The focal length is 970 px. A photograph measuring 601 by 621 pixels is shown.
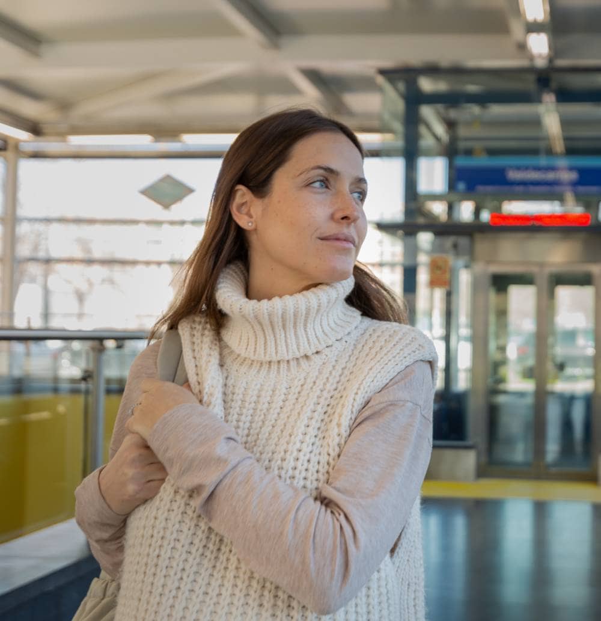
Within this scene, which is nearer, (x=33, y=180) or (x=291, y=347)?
(x=291, y=347)

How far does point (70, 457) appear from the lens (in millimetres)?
4984

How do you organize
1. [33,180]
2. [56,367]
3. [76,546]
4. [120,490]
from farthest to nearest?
[33,180], [56,367], [76,546], [120,490]

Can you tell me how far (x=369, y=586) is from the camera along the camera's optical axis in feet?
4.10

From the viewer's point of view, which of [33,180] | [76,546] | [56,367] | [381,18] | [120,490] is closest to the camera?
[120,490]

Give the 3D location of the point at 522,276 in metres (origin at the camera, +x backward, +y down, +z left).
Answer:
(-10.48, -0.37, -2.40)

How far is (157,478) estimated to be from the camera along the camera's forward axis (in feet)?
4.32

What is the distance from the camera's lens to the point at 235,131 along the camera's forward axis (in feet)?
51.5

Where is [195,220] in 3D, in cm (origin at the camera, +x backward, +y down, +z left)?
(-1686, -155, 182)

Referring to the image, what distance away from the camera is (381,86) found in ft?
35.7

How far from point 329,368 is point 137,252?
54.4 ft

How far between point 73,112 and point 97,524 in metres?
14.2

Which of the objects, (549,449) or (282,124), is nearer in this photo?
(282,124)

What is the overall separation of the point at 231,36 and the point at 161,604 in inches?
397

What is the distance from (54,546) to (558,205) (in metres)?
7.12

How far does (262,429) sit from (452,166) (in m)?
9.19

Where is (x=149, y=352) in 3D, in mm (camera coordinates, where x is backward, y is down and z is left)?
(-1505, 65, 234)

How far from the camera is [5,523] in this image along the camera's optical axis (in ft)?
14.1

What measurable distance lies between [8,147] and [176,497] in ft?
56.1

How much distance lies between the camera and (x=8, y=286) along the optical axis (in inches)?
702

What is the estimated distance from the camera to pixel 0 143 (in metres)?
17.2

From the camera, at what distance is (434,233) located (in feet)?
33.2
